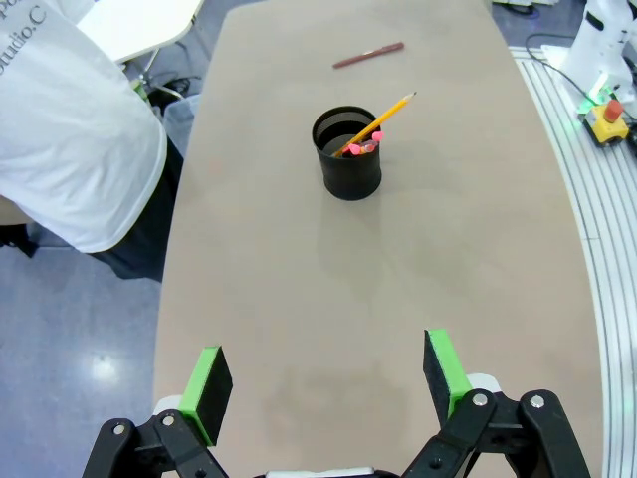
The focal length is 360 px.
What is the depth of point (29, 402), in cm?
149.3
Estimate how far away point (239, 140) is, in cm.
56.6
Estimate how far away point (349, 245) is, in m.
0.471
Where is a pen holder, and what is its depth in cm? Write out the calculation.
Pixel: (350, 178)
Opposite edges: (340, 107), (356, 199)
Size in pixels = √((356 − 340)² + (199 − 107)²) = 93 px
Real size ≈ 12.5 cm
Depth = focal length × real size ÷ size in pixels = 360 × 12.5 ÷ 93 = 48.4 cm
